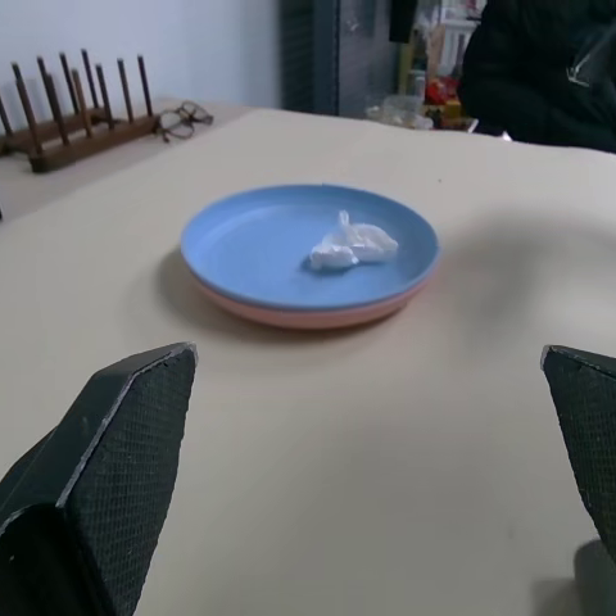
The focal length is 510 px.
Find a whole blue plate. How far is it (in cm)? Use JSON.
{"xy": [249, 243], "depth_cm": 40.1}
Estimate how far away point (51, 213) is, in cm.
47.8
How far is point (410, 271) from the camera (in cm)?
37.6
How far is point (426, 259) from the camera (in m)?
0.376
